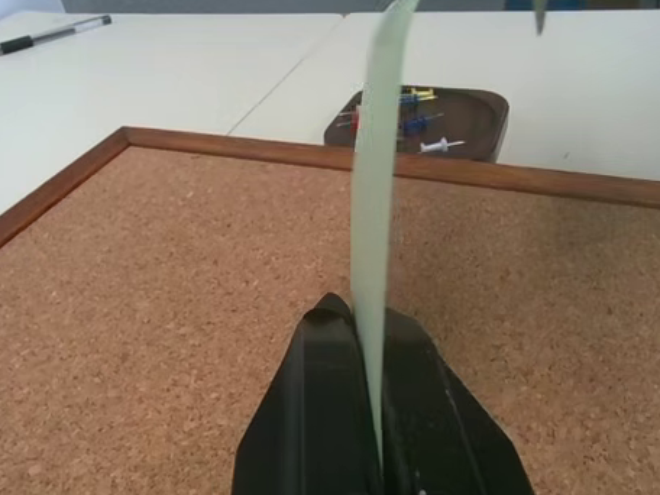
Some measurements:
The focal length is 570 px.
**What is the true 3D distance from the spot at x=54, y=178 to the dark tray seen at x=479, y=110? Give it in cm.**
22.7 cm

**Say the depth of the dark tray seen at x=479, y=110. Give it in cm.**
31.4 cm

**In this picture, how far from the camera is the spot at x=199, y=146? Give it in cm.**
29.8 cm

